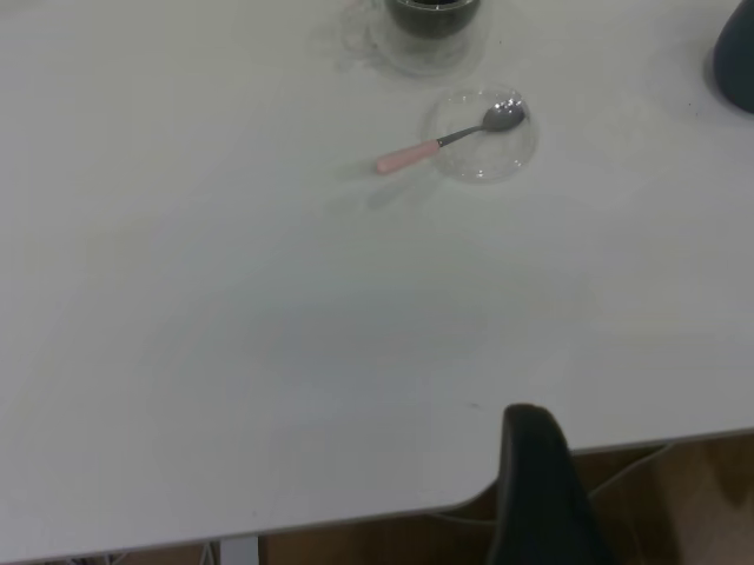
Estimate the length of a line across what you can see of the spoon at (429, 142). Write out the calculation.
True size ≈ 12.5 cm
Edge pixels: (377, 161), (524, 109)
Size in the image = √((524 - 377)² + (161 - 109)²) = 156 px
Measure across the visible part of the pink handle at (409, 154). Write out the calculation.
True size ≈ 5.3 cm
Edge pixels: (376, 168), (438, 143)
Size in the image = √((438 - 376)² + (168 - 143)²) = 67 px
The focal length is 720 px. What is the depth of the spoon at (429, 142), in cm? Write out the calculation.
Depth = focal length × true size / size in the image = 720 × 12.5 / 156 = 57.7 cm
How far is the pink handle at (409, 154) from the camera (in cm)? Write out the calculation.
Depth = focal length × true size / size in the image = 720 × 5.3 / 67 = 57.0 cm
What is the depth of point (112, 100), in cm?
58.4
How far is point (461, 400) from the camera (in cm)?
47.7
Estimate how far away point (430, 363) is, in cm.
48.9
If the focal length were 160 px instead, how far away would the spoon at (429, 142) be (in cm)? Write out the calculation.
Depth = focal length × true size / size in the image = 160 × 12.5 / 156 = 12.8 cm
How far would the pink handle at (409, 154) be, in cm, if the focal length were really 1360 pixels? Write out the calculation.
Depth = focal length × true size / size in the image = 1360 × 5.3 / 67 = 107.6 cm
